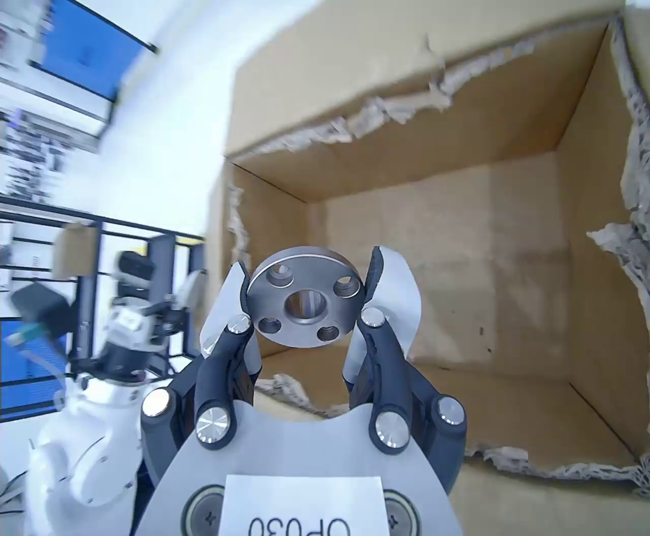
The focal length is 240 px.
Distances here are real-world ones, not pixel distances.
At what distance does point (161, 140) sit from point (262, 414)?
289.8 cm

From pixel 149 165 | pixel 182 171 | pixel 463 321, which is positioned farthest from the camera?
pixel 149 165

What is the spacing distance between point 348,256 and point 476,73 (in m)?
0.239

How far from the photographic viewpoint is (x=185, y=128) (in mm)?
2047

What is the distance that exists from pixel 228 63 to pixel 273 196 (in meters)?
2.100

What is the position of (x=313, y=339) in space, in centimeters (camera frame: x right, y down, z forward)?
(0.1, 4.0, 11.7)

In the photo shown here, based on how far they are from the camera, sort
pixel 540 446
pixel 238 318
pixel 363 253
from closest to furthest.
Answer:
pixel 238 318
pixel 540 446
pixel 363 253

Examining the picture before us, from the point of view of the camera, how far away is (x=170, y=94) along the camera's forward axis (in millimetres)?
2291

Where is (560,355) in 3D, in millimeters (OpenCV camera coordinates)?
(231, 90, 196)

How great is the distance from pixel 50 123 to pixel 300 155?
4718 millimetres

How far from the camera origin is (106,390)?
0.246 meters

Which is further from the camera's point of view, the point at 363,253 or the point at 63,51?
the point at 63,51

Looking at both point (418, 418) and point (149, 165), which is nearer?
point (418, 418)

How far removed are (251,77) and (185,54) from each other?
2.883 m

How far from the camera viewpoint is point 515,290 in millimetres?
224

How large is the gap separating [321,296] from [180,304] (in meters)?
0.235

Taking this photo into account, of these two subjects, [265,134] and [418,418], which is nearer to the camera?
[418,418]

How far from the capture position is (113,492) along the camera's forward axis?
23.3 centimetres

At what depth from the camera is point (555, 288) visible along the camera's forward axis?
0.204 metres

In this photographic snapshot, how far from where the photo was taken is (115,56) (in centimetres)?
272.5

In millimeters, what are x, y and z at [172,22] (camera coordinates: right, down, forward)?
(-1463, -2533, 2409)

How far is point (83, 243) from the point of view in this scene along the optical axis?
0.935 m

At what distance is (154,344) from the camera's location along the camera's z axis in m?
0.280
